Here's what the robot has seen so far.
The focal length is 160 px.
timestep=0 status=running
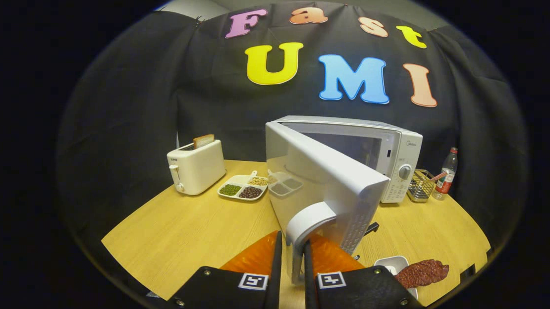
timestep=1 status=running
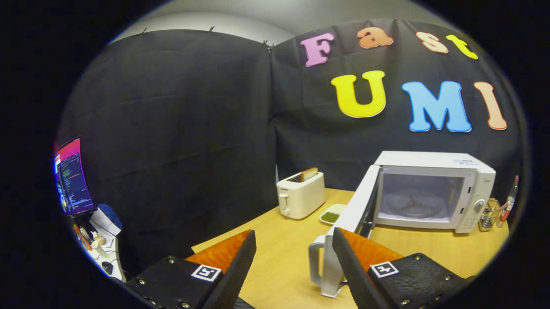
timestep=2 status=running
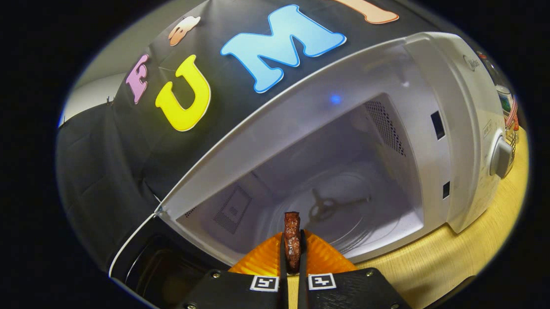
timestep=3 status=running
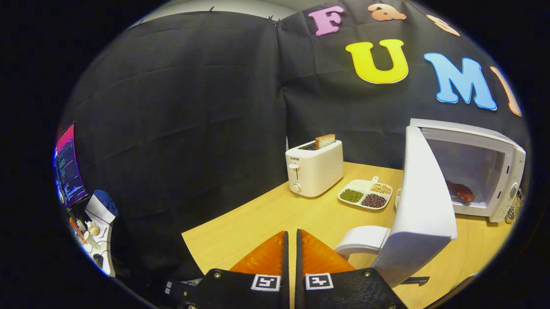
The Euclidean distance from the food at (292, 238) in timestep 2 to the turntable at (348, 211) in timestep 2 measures 160 mm.
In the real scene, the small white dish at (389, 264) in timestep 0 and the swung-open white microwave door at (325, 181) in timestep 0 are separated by 278 mm, point to point.
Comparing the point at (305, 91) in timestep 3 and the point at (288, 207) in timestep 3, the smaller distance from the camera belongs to the point at (288, 207) in timestep 3.
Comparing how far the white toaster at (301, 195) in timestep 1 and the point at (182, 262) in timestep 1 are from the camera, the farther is the white toaster at (301, 195) in timestep 1.
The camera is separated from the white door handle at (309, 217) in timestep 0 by 114 mm.
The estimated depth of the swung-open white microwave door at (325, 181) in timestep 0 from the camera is 122 mm.
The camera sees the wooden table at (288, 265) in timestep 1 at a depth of 344 mm.
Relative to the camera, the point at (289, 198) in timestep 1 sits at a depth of 580 mm.
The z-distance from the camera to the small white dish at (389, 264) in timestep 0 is 176 mm.
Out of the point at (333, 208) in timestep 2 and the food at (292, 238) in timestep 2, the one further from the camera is the point at (333, 208) in timestep 2.
